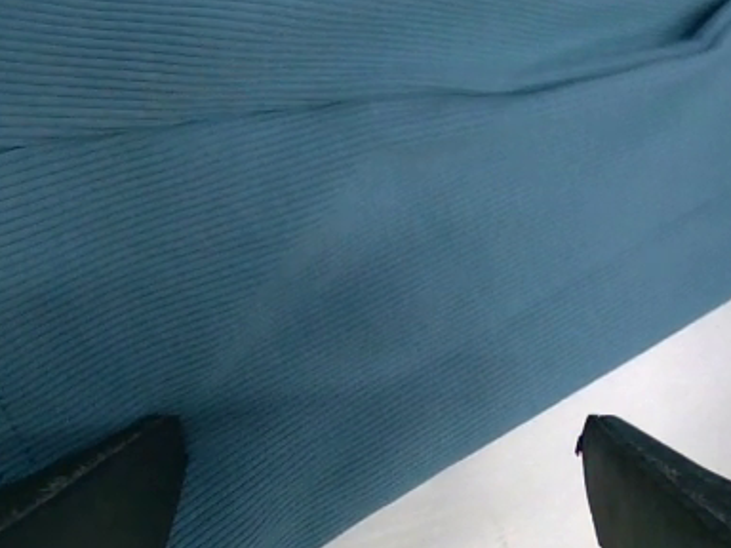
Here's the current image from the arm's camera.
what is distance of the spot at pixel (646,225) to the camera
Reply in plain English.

Close to 20.3 cm.

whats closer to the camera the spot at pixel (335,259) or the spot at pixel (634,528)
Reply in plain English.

It looks like the spot at pixel (634,528) is nearer.

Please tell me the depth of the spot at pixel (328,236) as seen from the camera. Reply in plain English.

That's 15.0 cm.

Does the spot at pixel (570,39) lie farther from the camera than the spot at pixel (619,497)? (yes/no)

yes

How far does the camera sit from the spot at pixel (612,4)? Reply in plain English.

18.2 cm, roughly.

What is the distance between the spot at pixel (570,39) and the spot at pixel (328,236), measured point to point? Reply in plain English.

Close to 7.9 cm.

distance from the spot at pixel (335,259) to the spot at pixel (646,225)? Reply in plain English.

It's about 9.8 cm.

